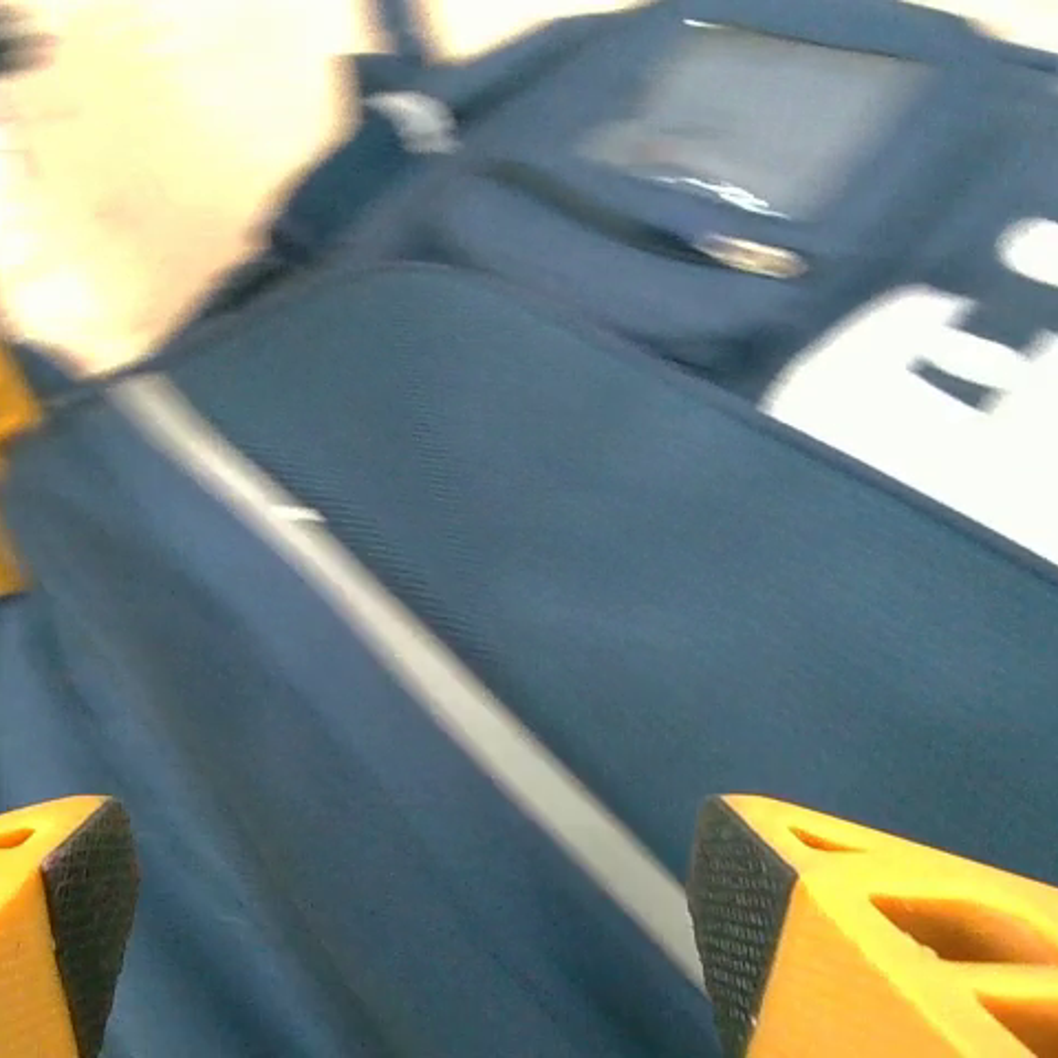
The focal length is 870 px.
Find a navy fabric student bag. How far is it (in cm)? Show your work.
Position in the image: (380, 530)
Opposite edges: (9, 529), (1050, 529)
Span in pixels = 1050 − 9 = 1041 px
Physical span ≈ 22.2 cm
Depth = focal length × physical span / span in pixels = 870 × 22.2 / 1041 = 18.6 cm
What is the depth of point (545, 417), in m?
0.210
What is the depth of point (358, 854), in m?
0.158
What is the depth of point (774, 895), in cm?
7.5
